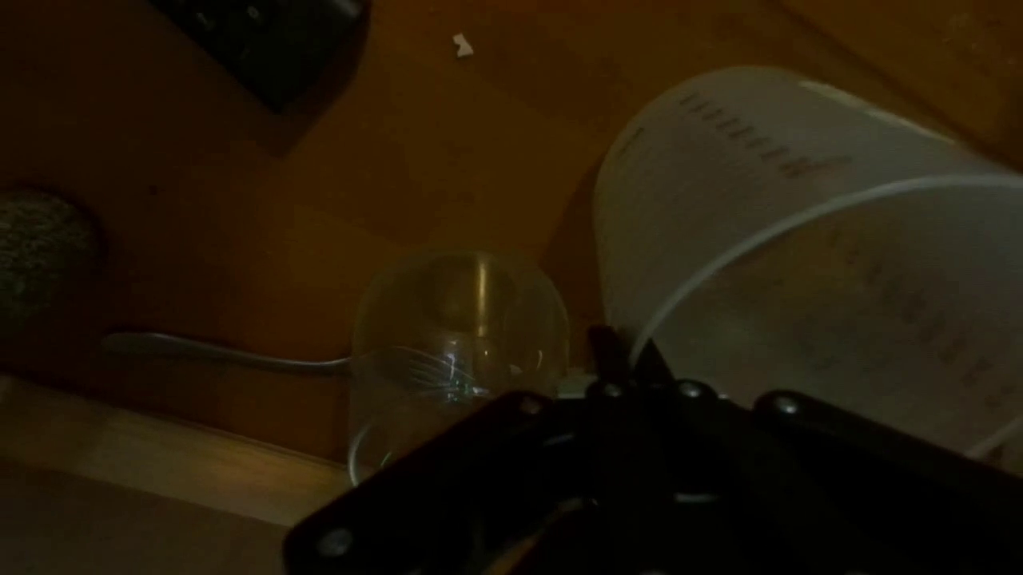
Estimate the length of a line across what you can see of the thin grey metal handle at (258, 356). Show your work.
True size ≈ 12.1 cm
Endpoints: (103, 338), (349, 368)
Apparent size = √((349 - 103)² + (368 - 338)²) = 248 px
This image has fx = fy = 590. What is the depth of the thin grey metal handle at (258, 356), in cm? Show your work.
Distance = focal length × true size / apparent size = 590 × 12.1 / 248 = 28.8 cm
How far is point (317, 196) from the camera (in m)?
0.261
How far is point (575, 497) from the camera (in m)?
0.126
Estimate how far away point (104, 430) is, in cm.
30.3
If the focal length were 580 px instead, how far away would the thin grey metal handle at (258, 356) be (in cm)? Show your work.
Distance = focal length × true size / apparent size = 580 × 12.1 / 248 = 28.3 cm
